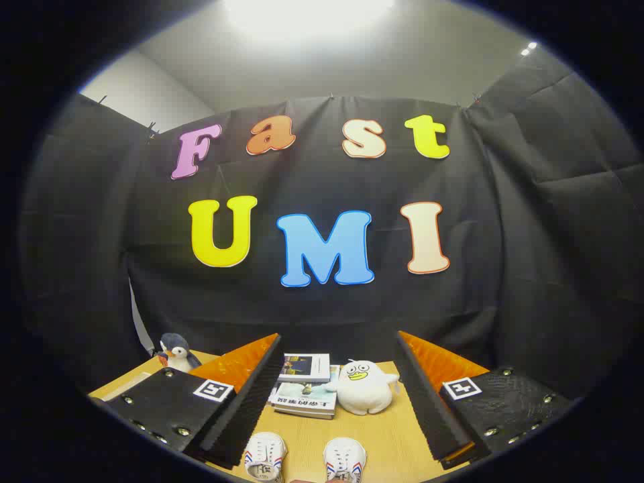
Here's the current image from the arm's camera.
Q: Say how far the spot at pixel column 249, row 215 is from the spot at pixel column 461, row 318. Answer in cm. Just the number.
A: 102
Q: I'm wondering how far the spot at pixel column 408, row 402 is from the spot at pixel column 461, row 280. Answer in cm. Just the number.
A: 57
Q: How far away from the viewer does the spot at pixel column 249, row 215 sit, in cm? Just the number.
A: 90
Q: does the spot at pixel column 461, row 318 exceed 40 centimeters in distance from the camera
Return a boolean.
A: true
